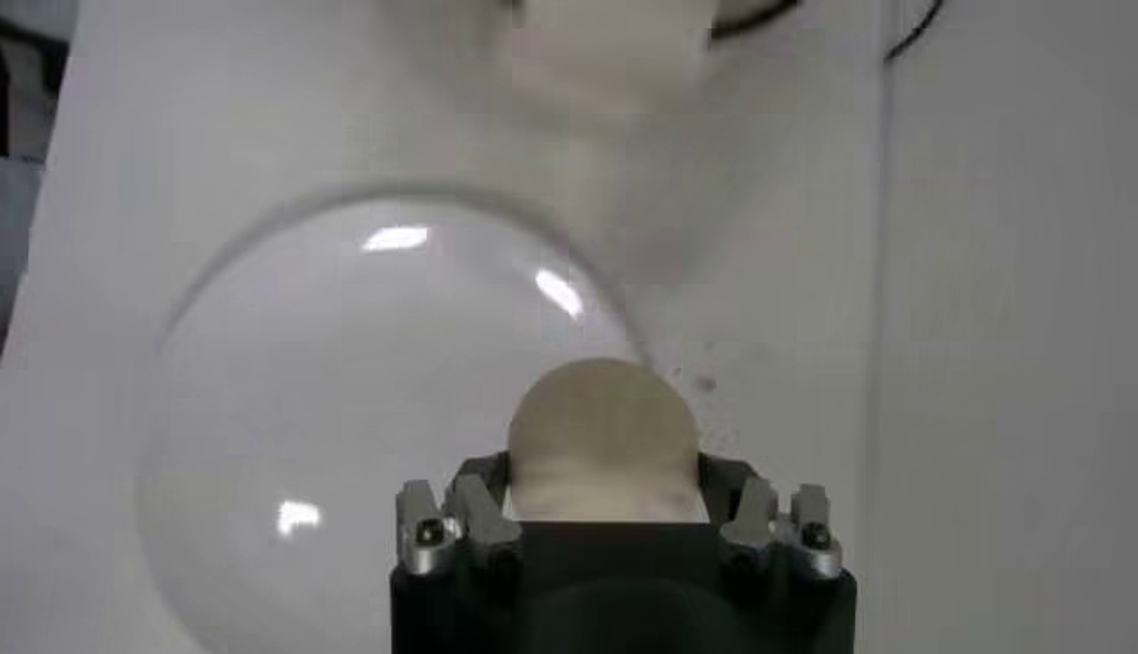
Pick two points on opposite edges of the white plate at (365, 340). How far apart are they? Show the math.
Real size: about 30.6 cm
Edges: (171, 605), (507, 219)
Size in the image = sqrt((507 - 171)^2 + (605 - 219)^2) = 512 px
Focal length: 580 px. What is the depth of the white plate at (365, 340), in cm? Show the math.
Depth = focal length * real size / size in the image = 580 * 30.6 / 512 = 34.7 cm
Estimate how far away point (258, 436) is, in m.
0.352
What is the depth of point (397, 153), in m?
0.389
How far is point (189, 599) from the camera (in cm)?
34.0
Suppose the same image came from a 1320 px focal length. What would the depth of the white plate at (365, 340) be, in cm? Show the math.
Depth = focal length * real size / size in the image = 1320 * 30.6 / 512 = 78.9 cm
